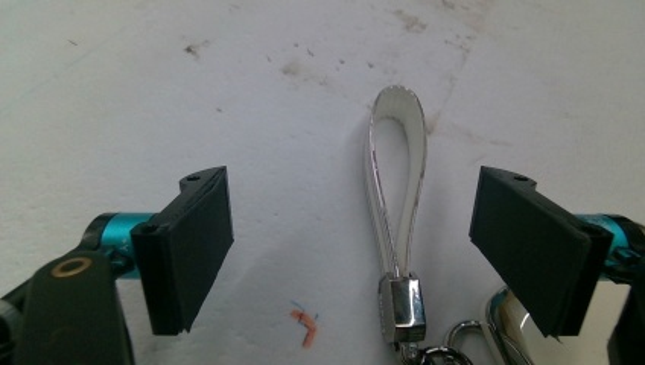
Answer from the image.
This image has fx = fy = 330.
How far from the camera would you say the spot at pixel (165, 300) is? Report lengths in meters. 0.068 meters
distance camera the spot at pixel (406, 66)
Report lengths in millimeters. 162 millimeters
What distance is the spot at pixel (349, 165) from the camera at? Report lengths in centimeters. 13.0 centimeters
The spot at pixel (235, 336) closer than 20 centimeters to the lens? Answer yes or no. yes
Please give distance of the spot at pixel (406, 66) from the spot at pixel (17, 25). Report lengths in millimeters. 197 millimeters
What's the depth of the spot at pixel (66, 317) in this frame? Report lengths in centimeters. 5.0 centimeters
